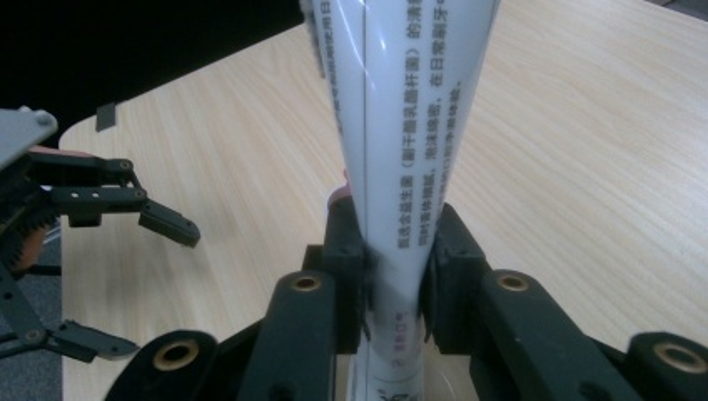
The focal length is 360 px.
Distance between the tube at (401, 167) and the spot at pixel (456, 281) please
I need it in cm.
2.7 cm.
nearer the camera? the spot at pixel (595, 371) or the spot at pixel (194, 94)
The spot at pixel (595, 371).
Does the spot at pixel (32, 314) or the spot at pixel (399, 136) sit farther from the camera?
The spot at pixel (32, 314).
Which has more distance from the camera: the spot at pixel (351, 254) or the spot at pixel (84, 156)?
The spot at pixel (84, 156).
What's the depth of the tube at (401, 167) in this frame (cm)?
6.7 cm.
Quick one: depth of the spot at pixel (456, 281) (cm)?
7.4 cm.
